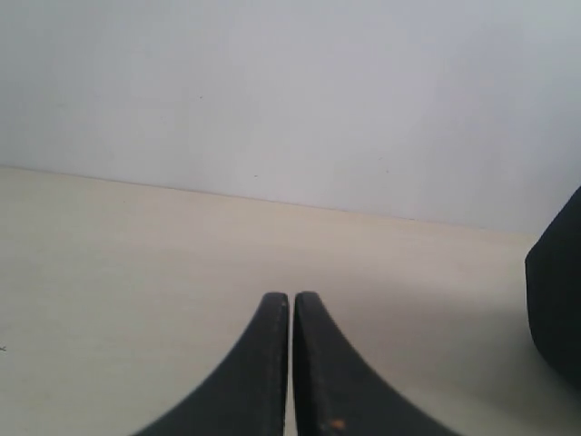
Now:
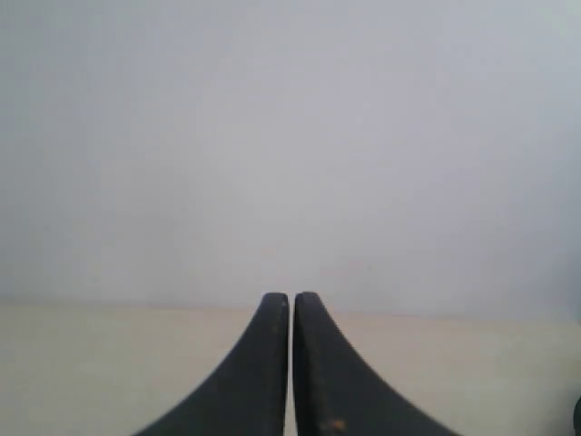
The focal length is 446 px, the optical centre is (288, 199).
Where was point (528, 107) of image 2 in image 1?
out of view
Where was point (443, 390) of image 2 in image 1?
[446, 298]
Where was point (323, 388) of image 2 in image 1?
on the gripper
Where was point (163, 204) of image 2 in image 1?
[182, 93]
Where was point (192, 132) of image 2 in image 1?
[215, 14]
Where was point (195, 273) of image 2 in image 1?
[212, 168]
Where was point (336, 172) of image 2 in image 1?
[366, 72]
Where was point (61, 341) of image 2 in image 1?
[80, 220]
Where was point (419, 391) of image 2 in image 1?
[423, 297]
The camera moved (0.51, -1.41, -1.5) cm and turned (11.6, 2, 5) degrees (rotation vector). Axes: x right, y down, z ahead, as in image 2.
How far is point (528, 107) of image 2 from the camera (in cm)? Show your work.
In image 1: out of view, so can't triangulate
Depth by eye ≈ 62.3 cm
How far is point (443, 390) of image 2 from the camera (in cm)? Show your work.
In image 1: (446, 298)
Lens distortion: small
Corrected for the turn = (446, 298) rotated by (-11.6, -2, -5) degrees = (451, 382)
Shift in x = 451 − 443 = 8 px, too small to triangulate
Depth by eye ≈ 56.1 cm
